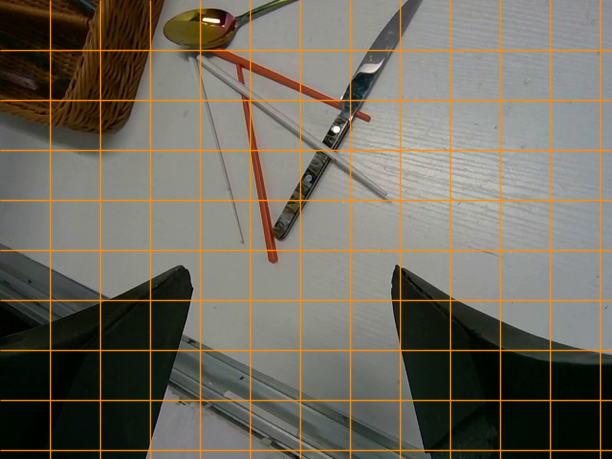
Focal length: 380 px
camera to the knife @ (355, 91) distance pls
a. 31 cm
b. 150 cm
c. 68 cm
a

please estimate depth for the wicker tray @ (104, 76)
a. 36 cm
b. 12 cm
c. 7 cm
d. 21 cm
a

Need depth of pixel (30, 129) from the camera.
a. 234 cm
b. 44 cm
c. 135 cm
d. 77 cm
b

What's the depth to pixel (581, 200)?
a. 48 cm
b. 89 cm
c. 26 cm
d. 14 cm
c

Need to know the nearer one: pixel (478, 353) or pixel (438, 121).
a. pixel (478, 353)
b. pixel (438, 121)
a

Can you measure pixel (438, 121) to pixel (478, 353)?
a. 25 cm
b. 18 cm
a

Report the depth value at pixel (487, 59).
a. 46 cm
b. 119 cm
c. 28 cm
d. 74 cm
c

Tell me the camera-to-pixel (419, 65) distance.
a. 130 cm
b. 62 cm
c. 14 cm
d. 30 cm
d

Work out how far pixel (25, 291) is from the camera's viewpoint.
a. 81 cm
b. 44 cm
b

